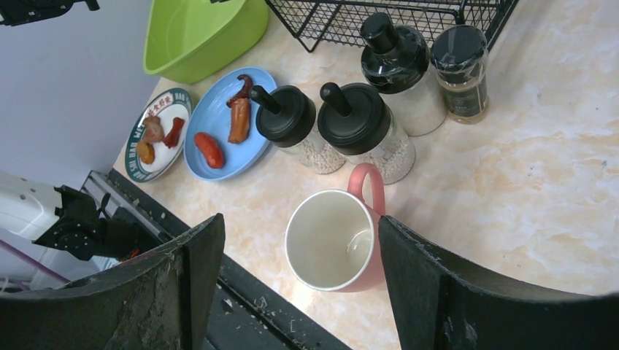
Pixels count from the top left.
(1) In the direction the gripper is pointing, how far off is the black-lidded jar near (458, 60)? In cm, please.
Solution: Around 14.6 cm forward.
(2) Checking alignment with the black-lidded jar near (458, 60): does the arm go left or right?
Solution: Right, judging by the image.
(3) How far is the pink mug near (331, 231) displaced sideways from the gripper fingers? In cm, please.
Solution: My estimate is 2.6 cm to the right.
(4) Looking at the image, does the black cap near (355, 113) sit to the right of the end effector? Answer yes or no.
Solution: yes
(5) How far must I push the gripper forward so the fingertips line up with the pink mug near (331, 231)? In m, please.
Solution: Approx. 0.079 m.
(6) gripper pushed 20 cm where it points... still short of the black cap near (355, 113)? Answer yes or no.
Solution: no
